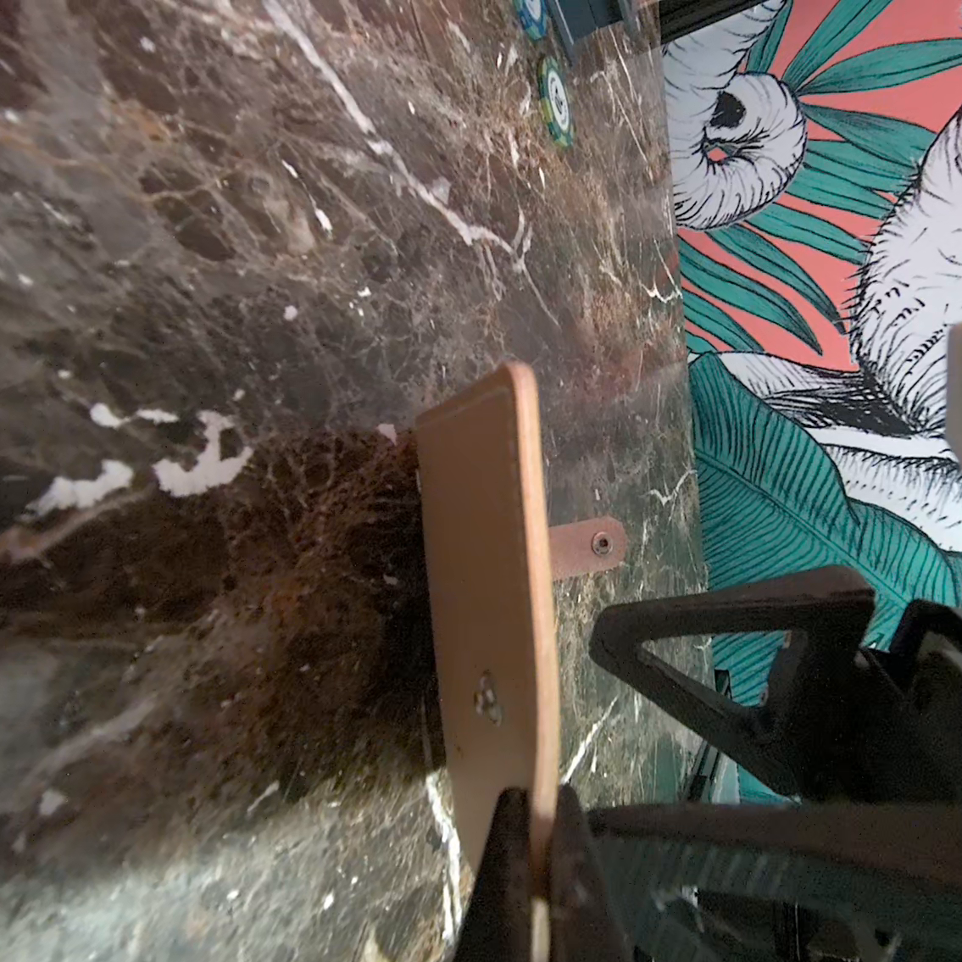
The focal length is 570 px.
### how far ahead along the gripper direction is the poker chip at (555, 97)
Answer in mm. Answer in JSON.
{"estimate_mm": 300}

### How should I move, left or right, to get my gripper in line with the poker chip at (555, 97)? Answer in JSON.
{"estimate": "right"}

